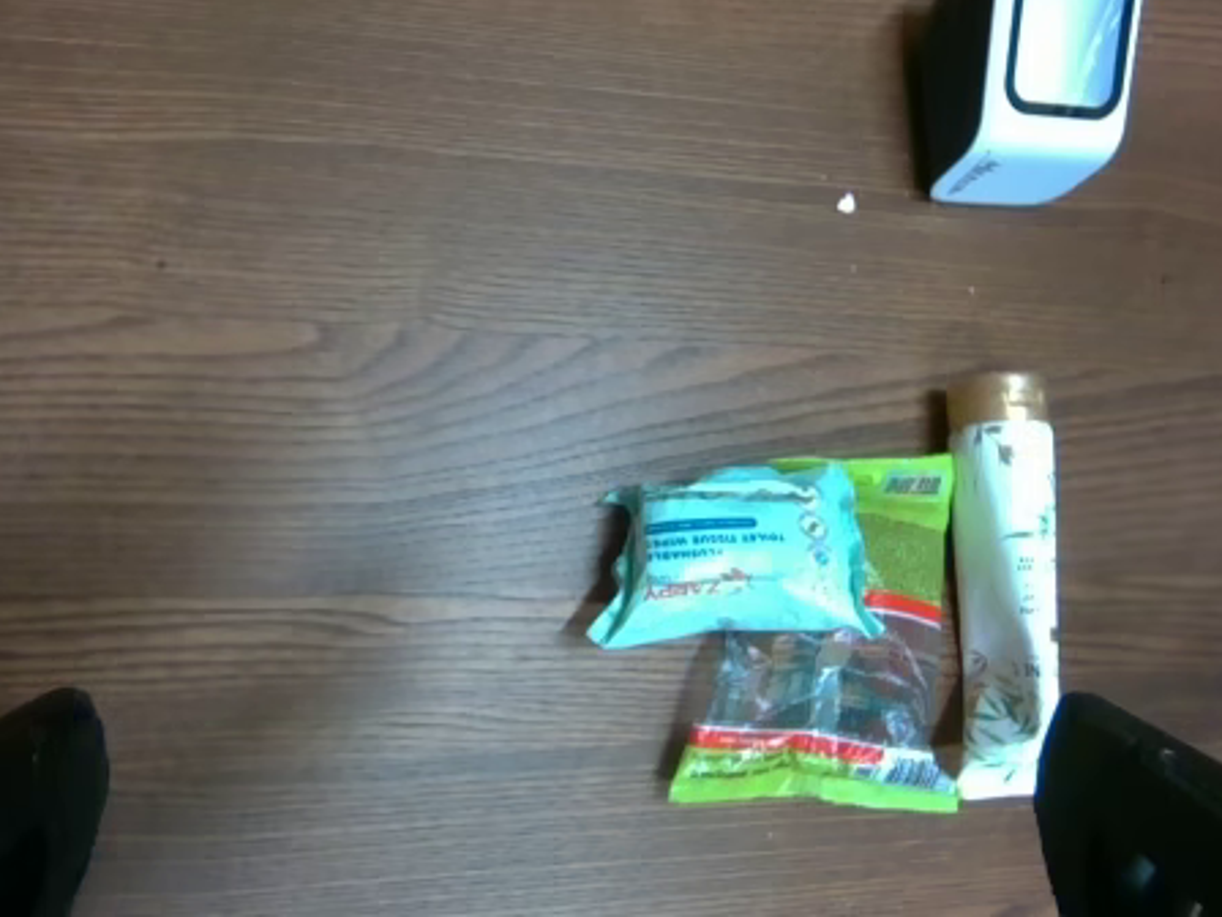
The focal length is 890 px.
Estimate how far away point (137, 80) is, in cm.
40.6
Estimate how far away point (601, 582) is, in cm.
42.3
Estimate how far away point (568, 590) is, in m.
0.418
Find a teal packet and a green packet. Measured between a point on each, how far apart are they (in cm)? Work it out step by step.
Teal packet: pixel (737, 560), depth: about 38.0 cm
Green packet: pixel (830, 700), depth: about 40.9 cm
Difference across the image: about 8.5 cm
Depth difference = 40.9 - 38.0 = 2.9 cm
Total distance = sqrt(difference across the image^2 + depth difference^2) = sqrt(8.5^2 + 2.9^2) = 9.0 cm
